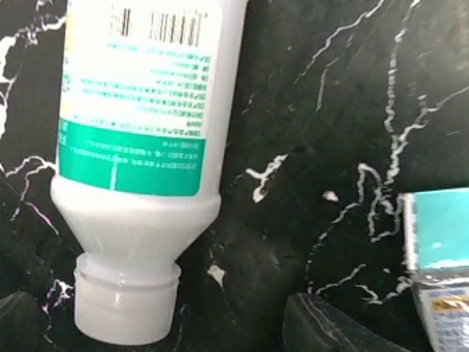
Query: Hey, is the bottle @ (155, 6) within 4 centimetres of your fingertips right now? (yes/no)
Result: no
